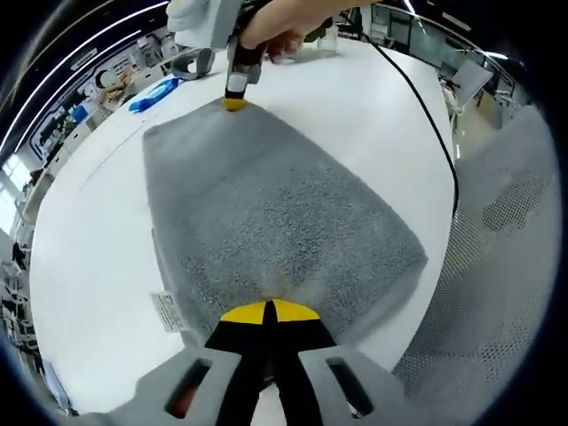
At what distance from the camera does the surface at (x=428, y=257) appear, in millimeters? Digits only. 124
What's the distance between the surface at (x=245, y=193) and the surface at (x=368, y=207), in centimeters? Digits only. 10.1
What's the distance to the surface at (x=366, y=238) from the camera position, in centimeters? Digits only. 12.3
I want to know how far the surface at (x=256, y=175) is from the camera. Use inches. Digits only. 6.5
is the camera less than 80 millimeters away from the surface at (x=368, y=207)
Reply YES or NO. NO
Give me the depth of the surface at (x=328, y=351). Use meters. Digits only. 0.057
